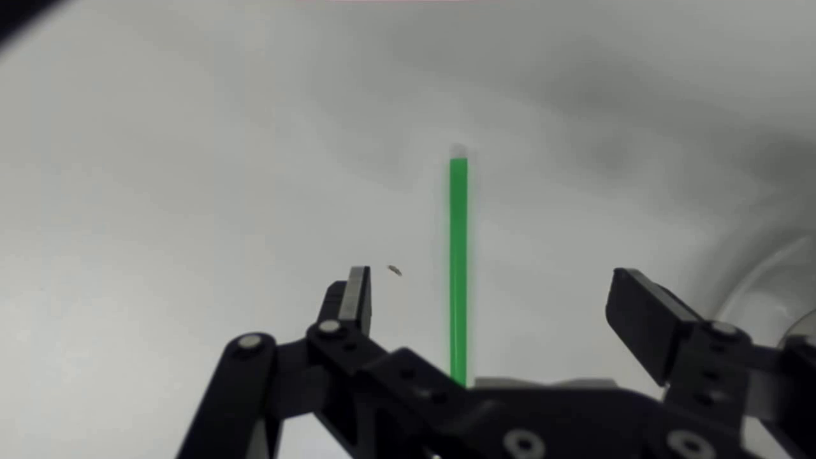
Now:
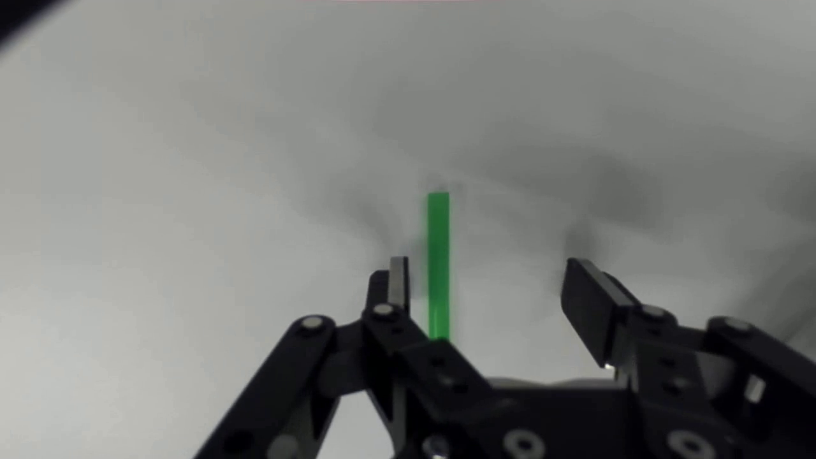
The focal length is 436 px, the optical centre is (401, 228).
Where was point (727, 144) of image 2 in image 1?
[702, 118]
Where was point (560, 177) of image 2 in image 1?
[562, 146]
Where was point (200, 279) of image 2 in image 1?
[269, 231]
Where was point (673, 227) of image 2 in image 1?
[656, 188]
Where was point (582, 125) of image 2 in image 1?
[581, 103]
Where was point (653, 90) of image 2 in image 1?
[640, 74]
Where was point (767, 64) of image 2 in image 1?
[736, 51]
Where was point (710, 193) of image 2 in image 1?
[687, 159]
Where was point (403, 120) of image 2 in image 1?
[433, 100]
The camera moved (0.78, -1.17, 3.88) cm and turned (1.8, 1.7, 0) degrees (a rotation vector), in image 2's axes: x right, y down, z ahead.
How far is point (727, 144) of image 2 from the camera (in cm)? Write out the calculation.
In image 1: (702, 118)
Lens distortion: small
Without the rotation = (702, 118) rotated by (-1.8, -1.7, 0) degrees = (681, 134)
Parallax in x = 681 - 727 = -46 px
Pixels from centre = 681 - 401 = 280 px
Depth = (focal length * move right - pixels from centre * move ahead) / parallax = (436 * 0.78 - 280 * 3.88) / (-46) = (340.08 - 1086.4) / (-46) = -746.32 / (-46) = 16.2 cm
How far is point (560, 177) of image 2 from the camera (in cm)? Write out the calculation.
In image 1: (562, 146)
Lens distortion: small
Without the rotation = (562, 146) rotated by (-1.8, -1.7, 0) degrees = (547, 161)
Parallax in y = 161 - 177 = -16 px
Pixels from centre = 161 - 228 = -67 px
Depth = (focal length * move down - pixels from centre * move ahead) / parallax = (436 * (-1.17) - (-67) * 3.88) / (-16) = (-510.12 - (-259.96)) / (-16) = -250.16 / (-16) = 15.6 cm
